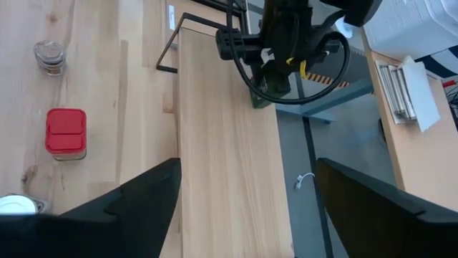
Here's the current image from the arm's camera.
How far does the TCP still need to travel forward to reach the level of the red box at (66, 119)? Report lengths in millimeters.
Approx. 222 millimeters

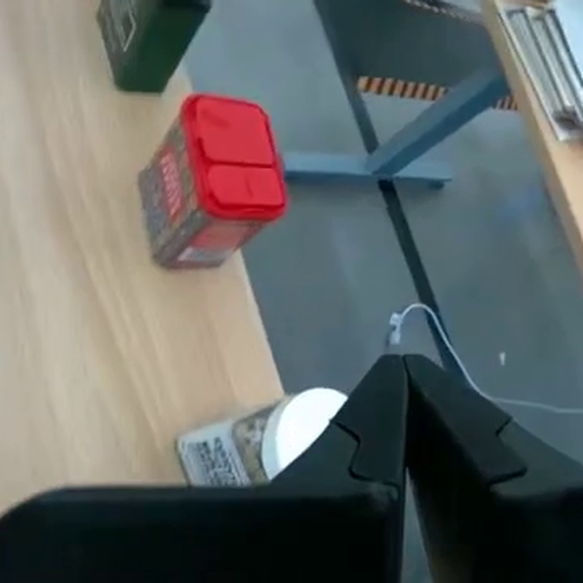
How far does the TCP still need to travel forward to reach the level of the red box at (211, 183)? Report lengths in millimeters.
Approx. 153 millimeters

